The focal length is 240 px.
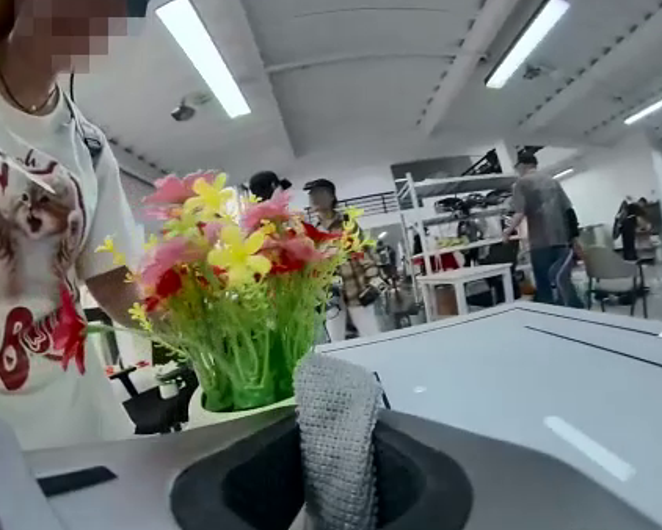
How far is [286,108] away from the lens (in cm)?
256.5

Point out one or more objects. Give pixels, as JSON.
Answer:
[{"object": "cloth", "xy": [338, 438]}]

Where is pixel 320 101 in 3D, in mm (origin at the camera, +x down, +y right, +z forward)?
(-1954, -117, 2556)

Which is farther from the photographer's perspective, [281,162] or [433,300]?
[281,162]

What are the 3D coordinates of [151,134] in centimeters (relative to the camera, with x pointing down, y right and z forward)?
(-157.4, -206.8, 221.6)

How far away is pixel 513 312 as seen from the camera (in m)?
0.409

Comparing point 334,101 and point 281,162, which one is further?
point 281,162

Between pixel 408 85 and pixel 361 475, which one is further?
pixel 408 85

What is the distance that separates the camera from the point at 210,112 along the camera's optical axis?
7.420 ft

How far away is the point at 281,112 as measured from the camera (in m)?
2.609

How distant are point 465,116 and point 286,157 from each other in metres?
2.879

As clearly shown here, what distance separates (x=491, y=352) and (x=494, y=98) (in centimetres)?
402.2

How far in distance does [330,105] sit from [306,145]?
864 millimetres

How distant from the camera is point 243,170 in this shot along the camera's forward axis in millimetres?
3721

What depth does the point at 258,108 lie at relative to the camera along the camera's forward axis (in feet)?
7.339

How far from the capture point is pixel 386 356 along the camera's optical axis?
0.356 m

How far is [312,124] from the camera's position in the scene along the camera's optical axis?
2984mm

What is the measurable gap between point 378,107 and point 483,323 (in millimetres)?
3292
